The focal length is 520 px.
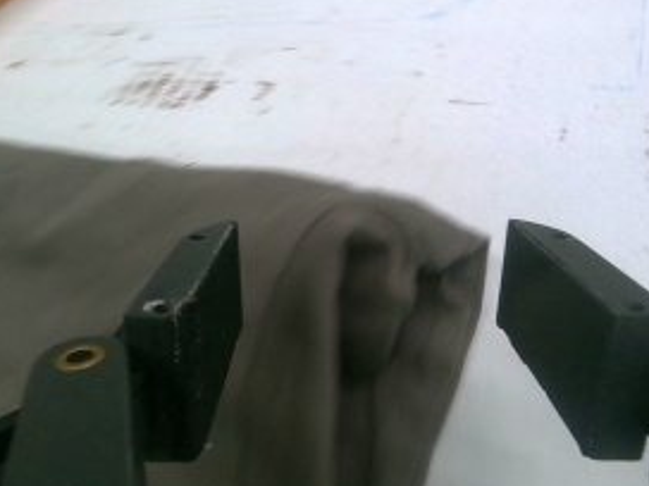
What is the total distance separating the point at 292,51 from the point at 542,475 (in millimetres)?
220

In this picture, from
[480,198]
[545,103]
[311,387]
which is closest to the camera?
[311,387]

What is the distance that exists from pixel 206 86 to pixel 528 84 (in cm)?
15.4

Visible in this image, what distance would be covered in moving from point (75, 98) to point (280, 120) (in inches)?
5.55

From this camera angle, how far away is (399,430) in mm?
113

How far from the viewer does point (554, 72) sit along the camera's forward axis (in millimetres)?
203

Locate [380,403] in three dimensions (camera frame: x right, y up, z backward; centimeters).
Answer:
(1.3, -3.7, -12.1)

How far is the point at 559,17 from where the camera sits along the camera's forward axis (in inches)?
8.85

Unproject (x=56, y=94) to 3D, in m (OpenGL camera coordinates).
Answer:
(-0.159, 0.089, -0.304)

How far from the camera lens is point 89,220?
8.08 inches

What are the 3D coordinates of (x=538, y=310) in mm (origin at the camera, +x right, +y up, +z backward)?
(36, -11, -87)

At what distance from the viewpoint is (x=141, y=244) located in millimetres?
190

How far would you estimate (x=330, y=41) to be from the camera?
0.854 ft

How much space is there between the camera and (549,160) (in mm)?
176

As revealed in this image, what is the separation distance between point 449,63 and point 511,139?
58 mm

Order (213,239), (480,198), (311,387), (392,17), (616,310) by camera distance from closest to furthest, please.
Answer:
(616,310), (213,239), (311,387), (480,198), (392,17)

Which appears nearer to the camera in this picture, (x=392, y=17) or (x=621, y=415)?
(x=621, y=415)

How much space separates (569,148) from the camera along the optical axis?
6.97 inches

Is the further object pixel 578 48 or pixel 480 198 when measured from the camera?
pixel 578 48

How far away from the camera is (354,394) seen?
0.411 ft

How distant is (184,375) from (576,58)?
0.203m

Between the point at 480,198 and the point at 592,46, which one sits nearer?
the point at 480,198
